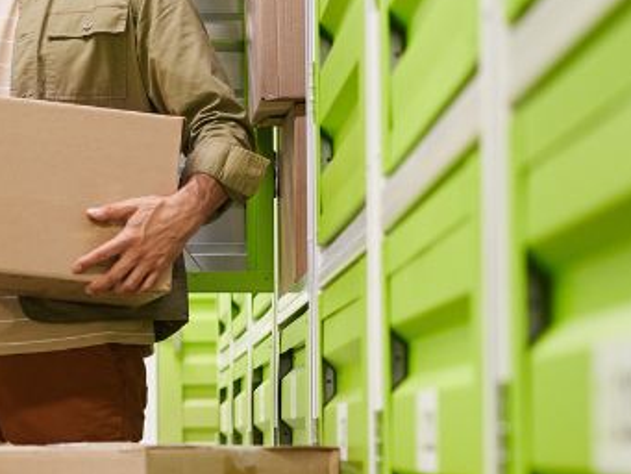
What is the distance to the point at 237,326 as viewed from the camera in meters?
5.07

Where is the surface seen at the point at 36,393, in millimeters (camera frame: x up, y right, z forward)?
(-271, -484, 2891)

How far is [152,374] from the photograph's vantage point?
6187 millimetres

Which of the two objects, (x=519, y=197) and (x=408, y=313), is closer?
(x=519, y=197)

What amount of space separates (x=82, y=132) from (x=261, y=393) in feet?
5.11

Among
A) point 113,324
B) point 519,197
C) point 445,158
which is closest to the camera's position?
point 519,197

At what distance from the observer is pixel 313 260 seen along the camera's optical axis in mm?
2561

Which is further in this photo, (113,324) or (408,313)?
(113,324)

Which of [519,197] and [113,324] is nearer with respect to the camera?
[519,197]

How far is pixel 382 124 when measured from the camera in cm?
186

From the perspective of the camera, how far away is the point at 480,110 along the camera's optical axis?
4.17 ft

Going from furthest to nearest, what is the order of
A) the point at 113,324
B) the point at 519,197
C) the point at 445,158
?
1. the point at 113,324
2. the point at 445,158
3. the point at 519,197

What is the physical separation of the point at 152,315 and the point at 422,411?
1.40m

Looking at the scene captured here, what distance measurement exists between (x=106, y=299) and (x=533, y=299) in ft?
5.38

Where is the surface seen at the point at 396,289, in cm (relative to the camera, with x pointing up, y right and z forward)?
(-5, 8, 173)

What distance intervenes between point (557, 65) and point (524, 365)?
206mm

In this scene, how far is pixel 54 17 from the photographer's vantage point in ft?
9.85

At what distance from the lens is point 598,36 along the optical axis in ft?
3.17

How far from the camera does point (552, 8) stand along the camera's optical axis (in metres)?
1.06

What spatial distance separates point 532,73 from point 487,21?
5.4 inches

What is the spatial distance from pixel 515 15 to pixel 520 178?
0.11m

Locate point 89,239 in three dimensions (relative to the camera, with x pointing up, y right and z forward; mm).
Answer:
(-4, -346, 2569)

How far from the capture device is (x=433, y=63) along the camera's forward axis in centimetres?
154
